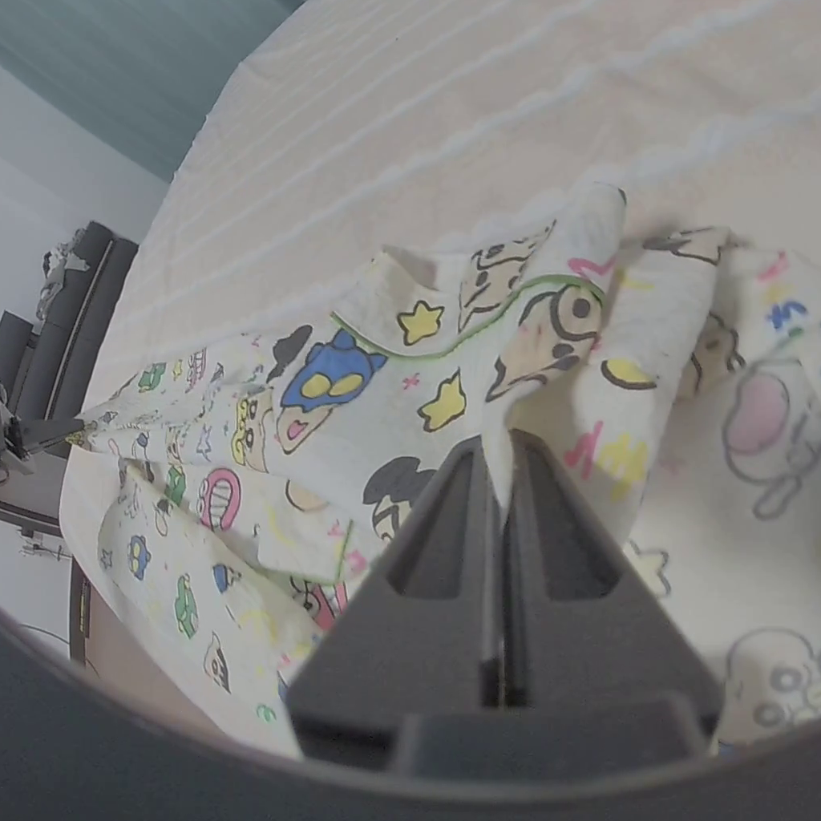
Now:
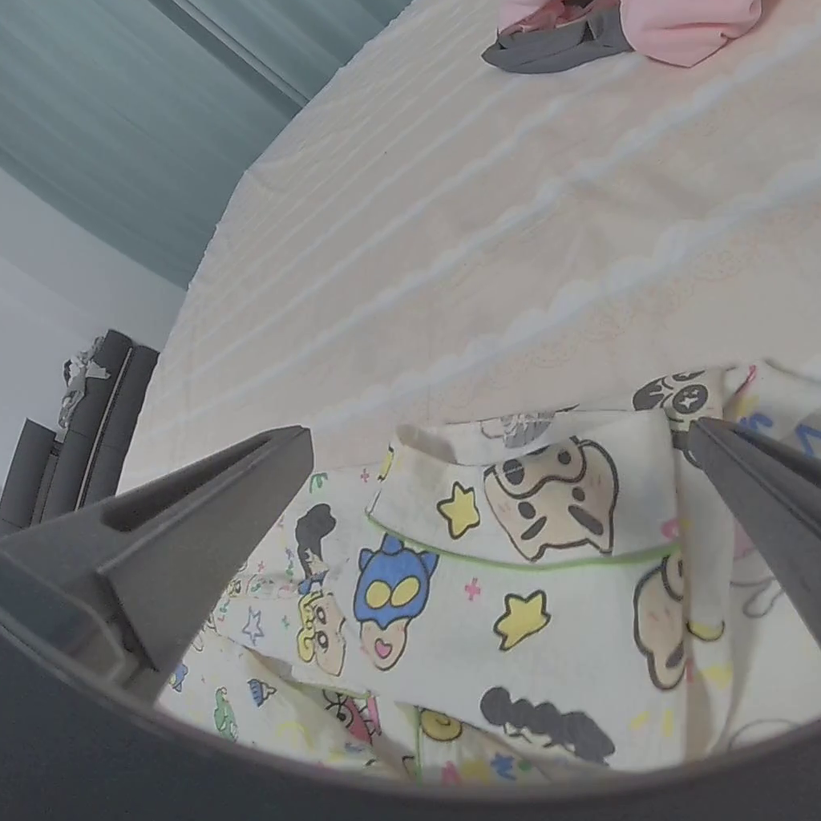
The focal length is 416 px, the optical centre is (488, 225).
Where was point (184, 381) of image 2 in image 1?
[165, 266]
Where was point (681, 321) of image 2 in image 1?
[712, 210]
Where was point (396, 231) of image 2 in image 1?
[404, 112]
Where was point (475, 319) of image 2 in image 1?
[486, 197]
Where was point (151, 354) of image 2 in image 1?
[131, 247]
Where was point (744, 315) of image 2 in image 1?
[779, 210]
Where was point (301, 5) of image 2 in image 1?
out of view
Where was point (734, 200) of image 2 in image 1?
[775, 102]
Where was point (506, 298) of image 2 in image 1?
[523, 177]
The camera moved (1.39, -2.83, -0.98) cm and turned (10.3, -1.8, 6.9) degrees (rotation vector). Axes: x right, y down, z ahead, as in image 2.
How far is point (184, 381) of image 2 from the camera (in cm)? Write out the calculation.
Same point in image 1: (165, 266)
Lens distortion: too large to triangulate
Estimated depth ~ 57.6 cm
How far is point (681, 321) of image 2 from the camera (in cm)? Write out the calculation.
Same point in image 1: (712, 210)
Lens distortion: too large to triangulate
Estimated depth ~ 15.4 cm
